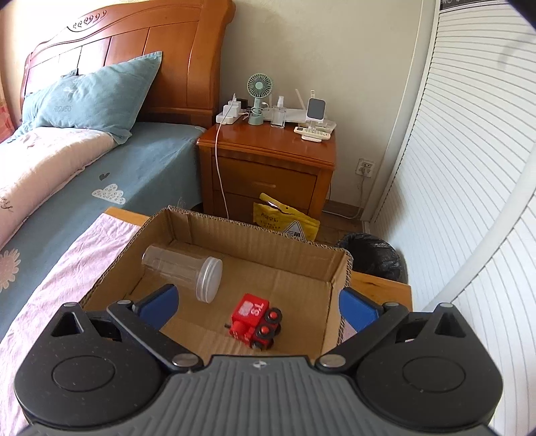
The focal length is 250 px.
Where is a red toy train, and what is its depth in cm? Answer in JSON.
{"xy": [255, 326], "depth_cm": 23.8}
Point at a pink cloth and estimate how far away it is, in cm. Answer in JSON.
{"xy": [92, 253], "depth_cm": 33.4}
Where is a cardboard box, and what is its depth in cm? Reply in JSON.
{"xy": [302, 277], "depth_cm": 32.6}
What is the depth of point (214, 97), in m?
0.895
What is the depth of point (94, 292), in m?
0.217
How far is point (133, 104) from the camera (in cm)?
78.7
